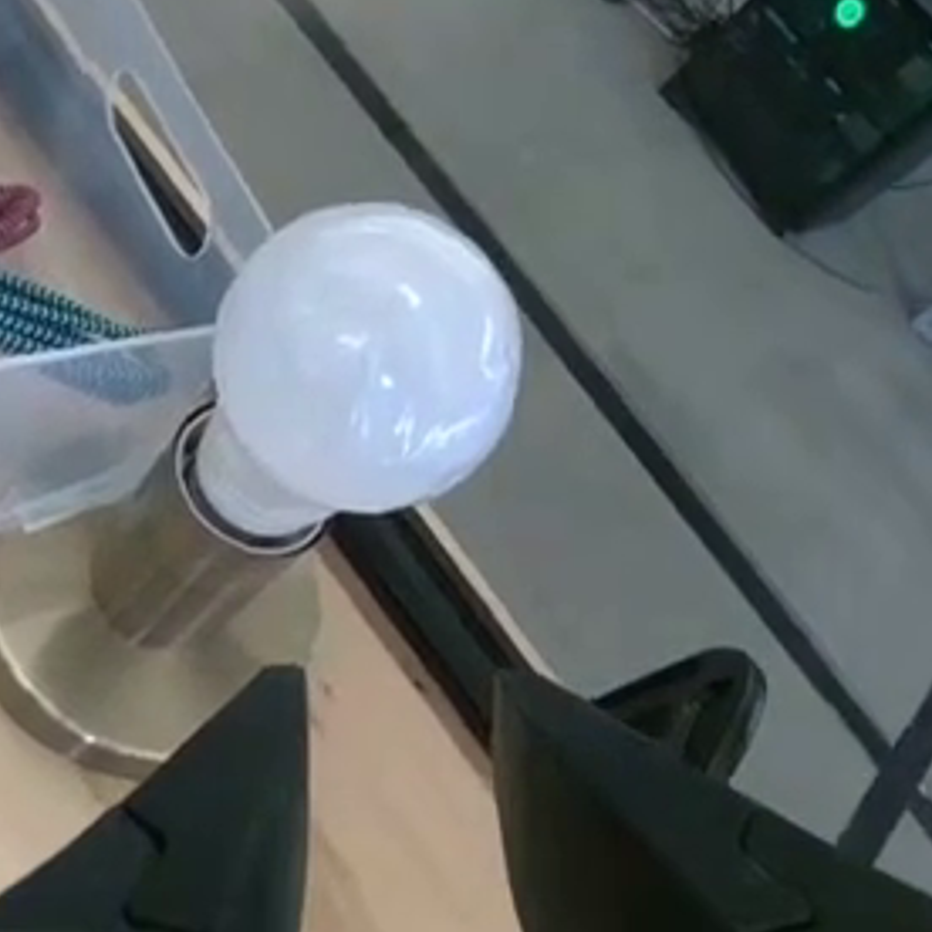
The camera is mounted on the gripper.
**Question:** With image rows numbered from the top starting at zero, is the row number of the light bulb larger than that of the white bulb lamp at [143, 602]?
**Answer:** No.

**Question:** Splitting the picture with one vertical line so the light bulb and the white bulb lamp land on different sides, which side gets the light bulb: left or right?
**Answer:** Right.

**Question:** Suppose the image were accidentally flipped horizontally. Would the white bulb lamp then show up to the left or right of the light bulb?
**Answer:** Right.

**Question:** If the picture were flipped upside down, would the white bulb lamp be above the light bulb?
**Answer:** Yes.

